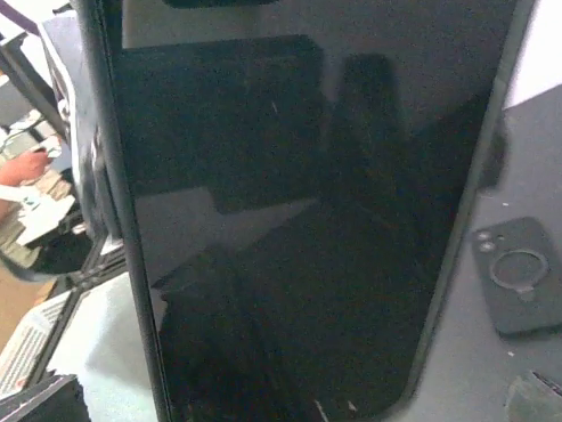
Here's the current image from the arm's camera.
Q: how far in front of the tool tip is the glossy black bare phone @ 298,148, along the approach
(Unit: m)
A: Approximately 0.015 m.
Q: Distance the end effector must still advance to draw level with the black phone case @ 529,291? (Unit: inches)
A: 11.8 in more.
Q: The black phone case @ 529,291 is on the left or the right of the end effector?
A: I'd say right.
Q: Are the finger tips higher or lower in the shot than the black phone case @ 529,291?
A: The finger tips are lower in the shot.
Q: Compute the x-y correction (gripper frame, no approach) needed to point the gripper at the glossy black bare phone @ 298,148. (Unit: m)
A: Move 0.001 m left and 0.050 m up.
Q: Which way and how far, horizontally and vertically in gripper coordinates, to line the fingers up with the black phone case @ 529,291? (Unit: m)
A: It's 0.229 m right and 0.161 m down.
